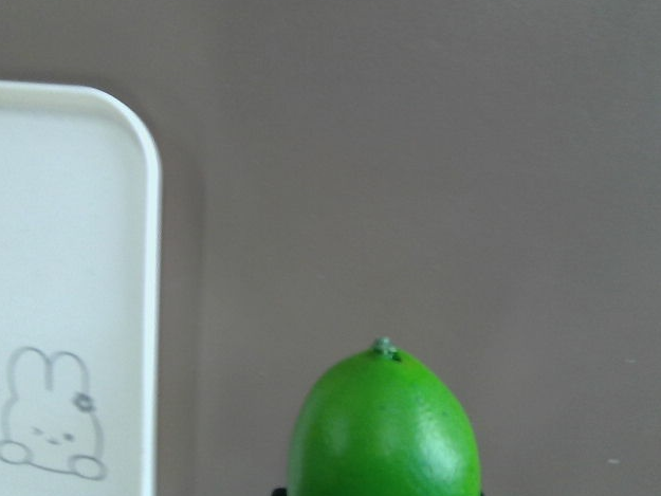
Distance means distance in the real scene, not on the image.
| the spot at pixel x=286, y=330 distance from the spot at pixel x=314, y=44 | 12.3 centimetres. |
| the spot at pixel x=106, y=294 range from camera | 22.9 centimetres. |
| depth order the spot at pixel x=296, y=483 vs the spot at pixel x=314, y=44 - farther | The spot at pixel x=314, y=44. |
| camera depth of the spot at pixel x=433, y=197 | 20.2 centimetres. |
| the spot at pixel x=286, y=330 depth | 22.0 centimetres. |
